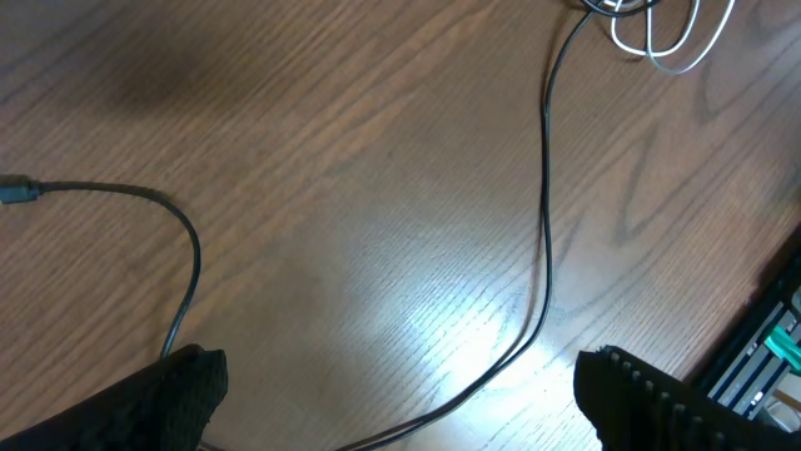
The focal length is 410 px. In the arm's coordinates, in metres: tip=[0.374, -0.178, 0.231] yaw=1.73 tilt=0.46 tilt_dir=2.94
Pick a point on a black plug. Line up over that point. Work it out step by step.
Black plug: pixel (18, 187)
Where the gripper would land: (350, 258)
Offset right in the image ≈ -0.231 m
Offset up in the image ≈ 0.052 m
Image right, in the arm's axes = (cos(yaw), sin(yaw)) = (cos(1.73), sin(1.73)) = (-0.159, 0.987)
Image up, in the arm's axes = (-sin(yaw), cos(yaw)) = (-0.987, -0.159)
Move = offset right × image right + offset up × image up = -0.231 × (-0.159, 0.987) + 0.052 × (-0.987, -0.159) = (-0.015, -0.236) m
Target = tip + move = (0.374, -0.178) + (-0.015, -0.236) = (0.359, -0.414) m
Distance to move = √((-0.015)² + (-0.236)²) = 0.236 m
Already lined up (within 0.02 m)? 0.236 ≥ 0.02, so no
